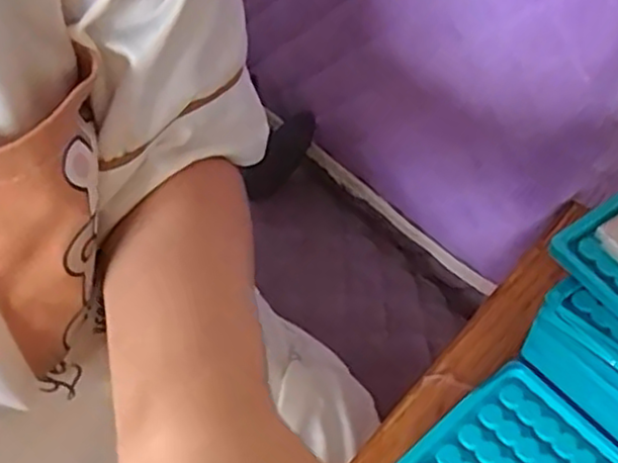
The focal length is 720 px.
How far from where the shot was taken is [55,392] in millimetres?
301

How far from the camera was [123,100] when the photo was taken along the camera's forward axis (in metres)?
0.272

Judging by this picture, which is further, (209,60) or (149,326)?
(209,60)

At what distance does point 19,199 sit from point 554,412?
27.1 cm

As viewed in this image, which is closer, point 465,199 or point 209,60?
point 209,60

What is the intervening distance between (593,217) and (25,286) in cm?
25.6

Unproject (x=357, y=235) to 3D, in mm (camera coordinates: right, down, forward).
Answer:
(39, 3, 574)

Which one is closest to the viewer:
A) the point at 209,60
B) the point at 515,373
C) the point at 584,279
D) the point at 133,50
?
the point at 133,50

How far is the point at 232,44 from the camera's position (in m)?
0.305

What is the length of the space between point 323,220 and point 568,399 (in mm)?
269

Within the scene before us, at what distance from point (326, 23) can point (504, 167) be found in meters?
0.167

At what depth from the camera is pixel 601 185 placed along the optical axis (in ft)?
1.609

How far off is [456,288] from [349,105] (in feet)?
0.531

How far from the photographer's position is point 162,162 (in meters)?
0.306

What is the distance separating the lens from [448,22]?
432 millimetres

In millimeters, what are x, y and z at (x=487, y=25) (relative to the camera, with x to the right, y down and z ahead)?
(103, -119, 411)

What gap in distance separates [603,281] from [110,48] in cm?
23.6

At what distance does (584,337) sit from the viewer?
33.0 cm

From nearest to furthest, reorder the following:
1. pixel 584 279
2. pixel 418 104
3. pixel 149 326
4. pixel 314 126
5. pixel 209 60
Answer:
1. pixel 149 326
2. pixel 209 60
3. pixel 584 279
4. pixel 418 104
5. pixel 314 126

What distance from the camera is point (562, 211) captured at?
1.548ft

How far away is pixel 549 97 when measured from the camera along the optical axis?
40.1 centimetres

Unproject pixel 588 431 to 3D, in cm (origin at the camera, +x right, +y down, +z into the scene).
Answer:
(14.0, 10.0, 35.3)

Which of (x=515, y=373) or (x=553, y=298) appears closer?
(x=553, y=298)
